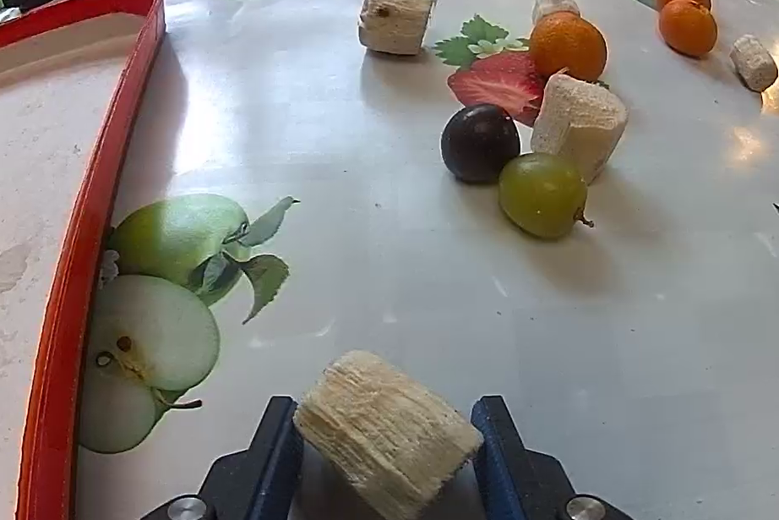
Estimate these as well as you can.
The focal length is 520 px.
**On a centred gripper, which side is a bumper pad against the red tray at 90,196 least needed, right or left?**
right

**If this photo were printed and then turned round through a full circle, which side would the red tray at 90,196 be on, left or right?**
left

